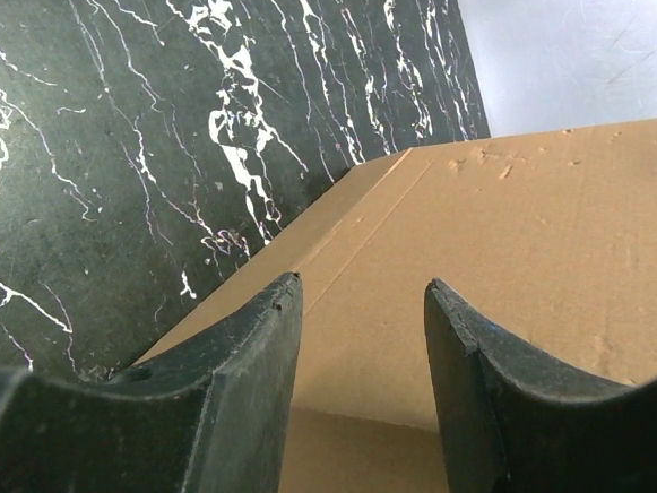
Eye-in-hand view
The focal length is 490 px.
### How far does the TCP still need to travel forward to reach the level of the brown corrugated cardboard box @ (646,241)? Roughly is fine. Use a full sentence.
The fingertips would come level with the brown corrugated cardboard box @ (646,241) after a forward move of 3 cm.

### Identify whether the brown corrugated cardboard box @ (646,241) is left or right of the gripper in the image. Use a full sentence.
To grasp the brown corrugated cardboard box @ (646,241), the jaws have to slide right.

